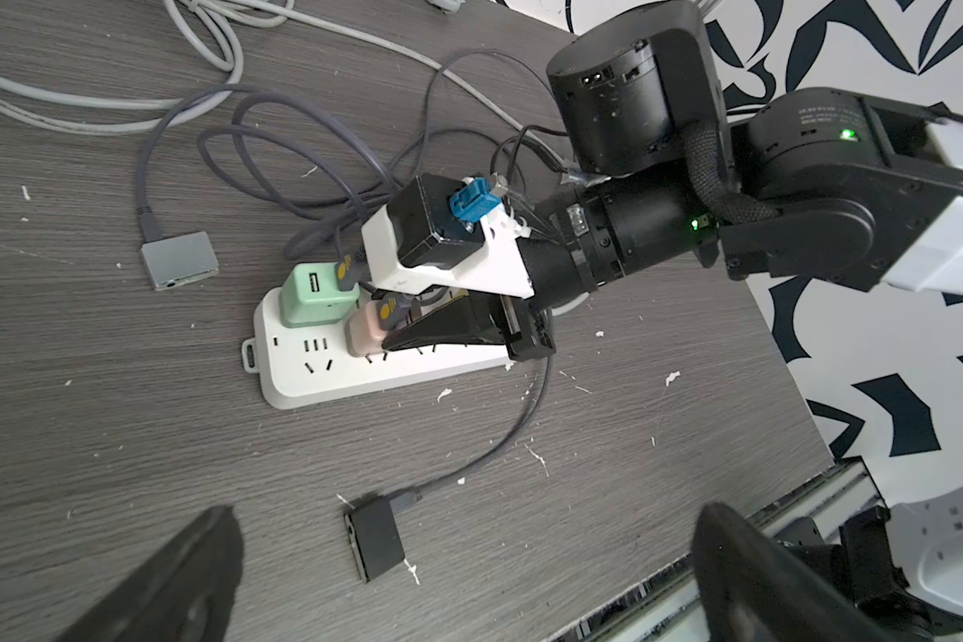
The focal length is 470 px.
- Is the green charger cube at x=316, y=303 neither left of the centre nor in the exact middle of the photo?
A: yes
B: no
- B
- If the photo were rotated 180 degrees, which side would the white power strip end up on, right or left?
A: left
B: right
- B
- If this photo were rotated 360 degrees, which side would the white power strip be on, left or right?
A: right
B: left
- B
